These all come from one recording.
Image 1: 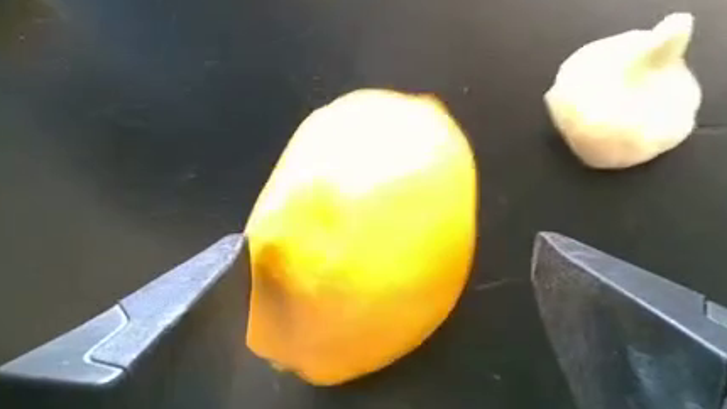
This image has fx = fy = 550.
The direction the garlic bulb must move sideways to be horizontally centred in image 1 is left.
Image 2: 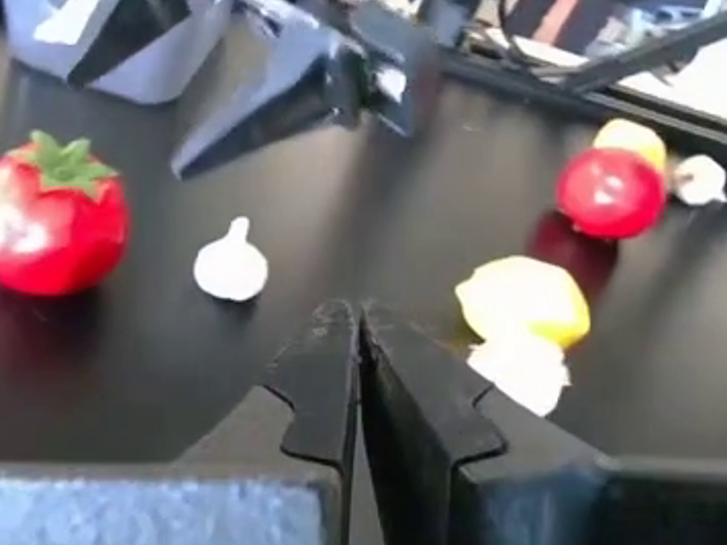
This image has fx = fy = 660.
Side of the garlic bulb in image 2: left.
